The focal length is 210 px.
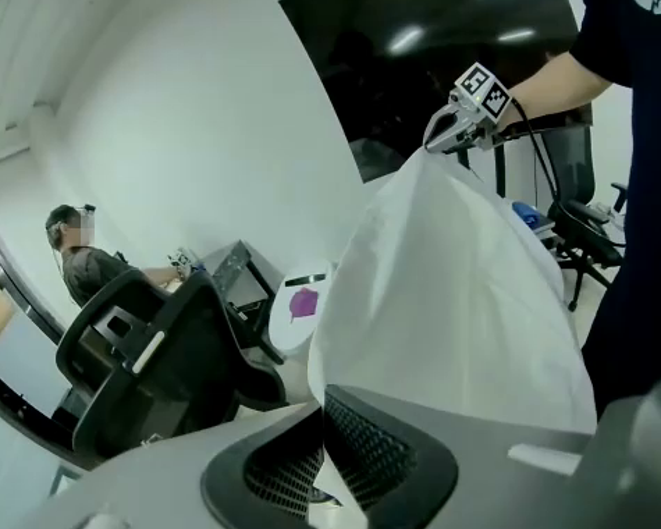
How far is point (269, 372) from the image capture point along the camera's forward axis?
2.415 feet

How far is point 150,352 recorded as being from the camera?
29.2cm

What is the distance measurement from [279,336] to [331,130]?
3.731 feet

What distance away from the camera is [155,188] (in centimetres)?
119.0

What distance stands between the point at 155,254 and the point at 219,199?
0.880 m

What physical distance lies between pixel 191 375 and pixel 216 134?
124.4 cm

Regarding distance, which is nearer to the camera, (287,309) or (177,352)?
(177,352)

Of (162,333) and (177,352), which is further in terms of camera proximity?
(177,352)

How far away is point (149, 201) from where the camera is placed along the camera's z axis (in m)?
1.240

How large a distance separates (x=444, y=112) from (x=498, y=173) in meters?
0.768

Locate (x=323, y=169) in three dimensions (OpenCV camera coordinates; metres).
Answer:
(-0.037, -0.542, 1.152)

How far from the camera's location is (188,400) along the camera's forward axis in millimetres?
403

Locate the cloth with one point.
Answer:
(457, 301)

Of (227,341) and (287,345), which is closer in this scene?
(227,341)

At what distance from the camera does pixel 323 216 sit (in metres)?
1.305

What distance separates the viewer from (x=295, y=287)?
129.0 cm

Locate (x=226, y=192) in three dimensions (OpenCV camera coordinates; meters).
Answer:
(-0.654, -0.466, 1.227)

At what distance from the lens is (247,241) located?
4.649 feet
